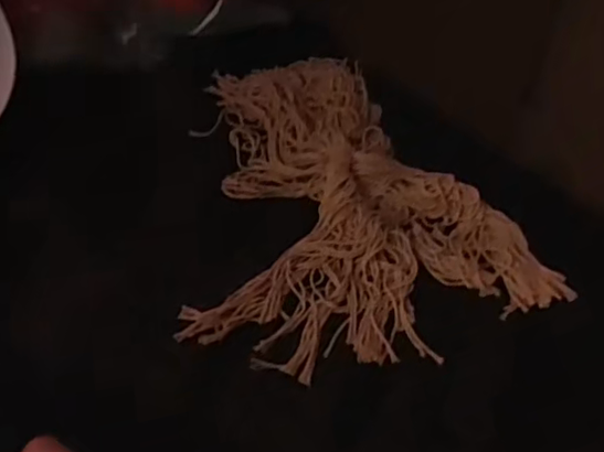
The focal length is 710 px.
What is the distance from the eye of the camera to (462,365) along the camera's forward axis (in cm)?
42.1

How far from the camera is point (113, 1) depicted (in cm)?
64.9

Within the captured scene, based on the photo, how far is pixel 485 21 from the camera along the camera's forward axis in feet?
5.445

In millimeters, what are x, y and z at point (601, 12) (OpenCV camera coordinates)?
(556, -397, 1318)

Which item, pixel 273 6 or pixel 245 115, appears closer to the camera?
pixel 245 115

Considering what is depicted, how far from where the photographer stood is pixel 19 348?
0.546 meters

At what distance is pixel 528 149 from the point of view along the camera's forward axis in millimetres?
1524

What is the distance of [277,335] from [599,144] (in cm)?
102.3

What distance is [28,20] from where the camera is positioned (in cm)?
61.8

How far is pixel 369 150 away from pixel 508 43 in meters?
1.169

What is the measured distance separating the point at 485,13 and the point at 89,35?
4.035 feet

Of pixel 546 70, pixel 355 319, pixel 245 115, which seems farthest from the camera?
pixel 546 70

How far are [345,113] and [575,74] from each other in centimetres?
93.9

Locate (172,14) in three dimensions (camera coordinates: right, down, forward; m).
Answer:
(-0.128, -0.209, 0.702)

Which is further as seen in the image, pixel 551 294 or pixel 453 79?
pixel 453 79

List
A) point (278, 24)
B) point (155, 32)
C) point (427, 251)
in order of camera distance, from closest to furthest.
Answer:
1. point (427, 251)
2. point (155, 32)
3. point (278, 24)

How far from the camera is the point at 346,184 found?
52.5 centimetres

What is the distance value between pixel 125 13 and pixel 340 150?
0.860 feet

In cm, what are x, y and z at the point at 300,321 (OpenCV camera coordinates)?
(-0.1, 5.9, 43.9)

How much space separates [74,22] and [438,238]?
377 millimetres

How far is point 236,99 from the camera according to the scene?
63.4cm

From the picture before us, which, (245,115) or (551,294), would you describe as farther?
(245,115)

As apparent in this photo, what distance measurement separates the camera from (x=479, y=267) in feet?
1.598
